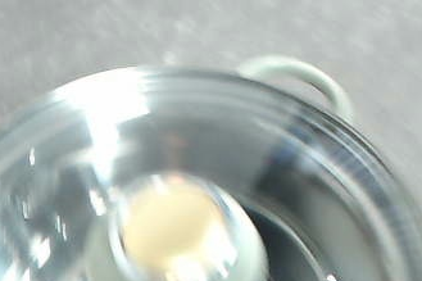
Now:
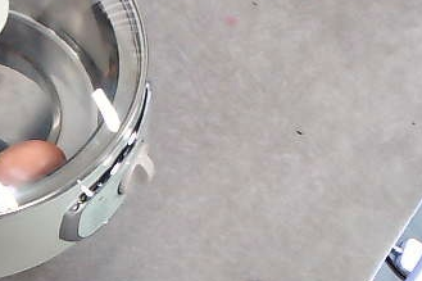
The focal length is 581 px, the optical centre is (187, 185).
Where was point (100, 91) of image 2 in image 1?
out of view
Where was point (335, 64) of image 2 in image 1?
out of view
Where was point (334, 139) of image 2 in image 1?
out of view
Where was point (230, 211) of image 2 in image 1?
out of view
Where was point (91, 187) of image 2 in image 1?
out of view
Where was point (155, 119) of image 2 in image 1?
out of view
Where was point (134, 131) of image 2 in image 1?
out of view
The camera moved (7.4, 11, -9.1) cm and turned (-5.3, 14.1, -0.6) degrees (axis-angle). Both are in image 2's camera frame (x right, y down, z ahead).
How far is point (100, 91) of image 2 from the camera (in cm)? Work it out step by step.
Match in image 1: out of view, so can't triangulate
Depth ~ 44.2 cm
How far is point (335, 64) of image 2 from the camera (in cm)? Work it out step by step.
Match in image 1: out of view, so can't triangulate
Depth ~ 58.5 cm
